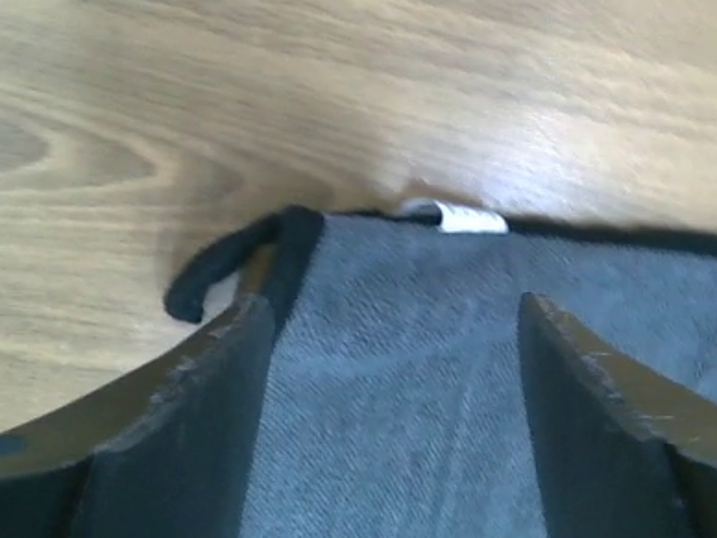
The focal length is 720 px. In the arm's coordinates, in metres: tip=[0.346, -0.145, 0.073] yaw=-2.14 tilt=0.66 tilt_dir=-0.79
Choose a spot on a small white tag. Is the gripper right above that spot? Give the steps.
Small white tag: at (457, 220)
Where the gripper would land: (356, 230)
Gap right in the picture ~ 0.029 m
Gap up in the picture ~ 0.001 m
Picture right, in the arm's axes = (cos(yaw), sin(yaw)) = (cos(-2.14), sin(-2.14)) = (-0.539, -0.842)
Picture up, in the arm's axes = (-sin(yaw), cos(yaw)) = (0.842, -0.539)
Move = gap right * picture right + gap up * picture up = 0.029 * (-0.539, -0.842) + 0.001 * (0.842, -0.539) = (-0.015, -0.025) m
Goal = tip + move = (0.346, -0.145) + (-0.015, -0.025) = (0.331, -0.170) m
Distance to move = sqrt((-0.015)**2 + (-0.025)**2) = 0.029 m
Lined up (within 0.02 m)? 0.029 >= 0.02, so no
